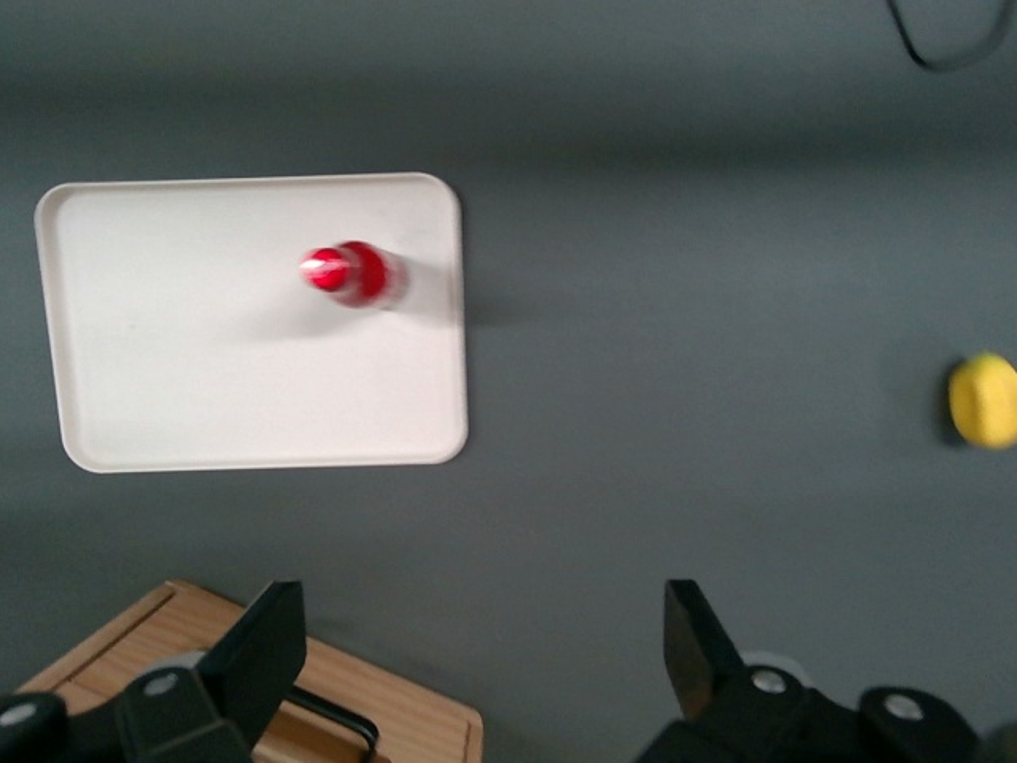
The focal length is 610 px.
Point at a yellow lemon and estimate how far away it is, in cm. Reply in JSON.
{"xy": [986, 398], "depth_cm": 54.7}
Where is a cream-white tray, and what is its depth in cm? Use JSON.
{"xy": [191, 382], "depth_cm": 56.9}
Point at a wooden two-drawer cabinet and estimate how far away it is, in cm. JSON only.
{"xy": [394, 697], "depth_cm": 57.2}
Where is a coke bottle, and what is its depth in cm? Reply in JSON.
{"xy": [351, 274], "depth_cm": 42.1}
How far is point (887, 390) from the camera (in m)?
0.589
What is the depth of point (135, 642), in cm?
49.5
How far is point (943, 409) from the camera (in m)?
0.593
